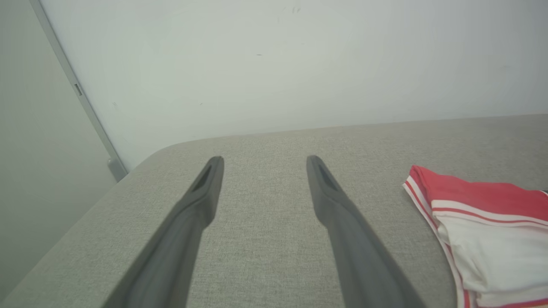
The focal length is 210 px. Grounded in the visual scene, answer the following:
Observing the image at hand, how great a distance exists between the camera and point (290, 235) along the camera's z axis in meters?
0.235

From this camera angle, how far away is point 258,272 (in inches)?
8.06

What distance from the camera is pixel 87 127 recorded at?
705mm

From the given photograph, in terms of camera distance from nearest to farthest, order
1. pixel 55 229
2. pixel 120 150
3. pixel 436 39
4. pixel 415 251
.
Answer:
pixel 415 251, pixel 436 39, pixel 55 229, pixel 120 150

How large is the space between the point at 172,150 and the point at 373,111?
0.558 m

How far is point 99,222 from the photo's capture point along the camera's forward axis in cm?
30.7

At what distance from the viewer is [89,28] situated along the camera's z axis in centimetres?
58.0

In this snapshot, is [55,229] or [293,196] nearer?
[293,196]

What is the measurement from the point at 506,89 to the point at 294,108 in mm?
589

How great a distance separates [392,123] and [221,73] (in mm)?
469

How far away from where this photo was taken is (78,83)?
0.666 m

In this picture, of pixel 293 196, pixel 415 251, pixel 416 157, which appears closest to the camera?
pixel 415 251

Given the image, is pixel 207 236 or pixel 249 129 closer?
pixel 207 236

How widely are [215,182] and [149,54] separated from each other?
2.229 feet

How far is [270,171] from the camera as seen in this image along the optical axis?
343 millimetres

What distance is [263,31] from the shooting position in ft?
1.781

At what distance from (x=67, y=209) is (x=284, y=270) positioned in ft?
2.676

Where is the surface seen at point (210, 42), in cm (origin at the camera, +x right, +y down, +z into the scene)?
(-17.6, -28.7, 56.9)

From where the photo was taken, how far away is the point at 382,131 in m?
0.420

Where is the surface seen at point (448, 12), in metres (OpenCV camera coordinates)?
(0.417, -0.323, 0.478)

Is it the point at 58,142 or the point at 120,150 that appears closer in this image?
the point at 58,142

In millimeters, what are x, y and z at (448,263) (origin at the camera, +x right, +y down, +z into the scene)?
(162, 110, 185)

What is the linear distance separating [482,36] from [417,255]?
61.7 centimetres
